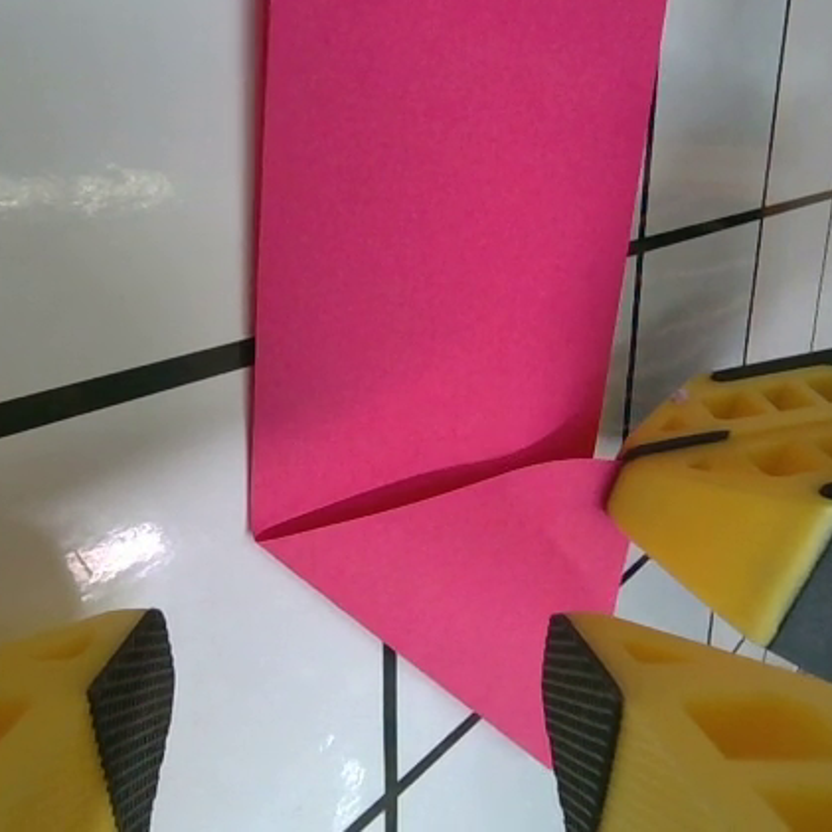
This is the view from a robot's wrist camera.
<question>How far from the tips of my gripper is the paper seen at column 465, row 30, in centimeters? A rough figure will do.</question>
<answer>Around 10 centimeters to the paper seen at column 465, row 30.</answer>
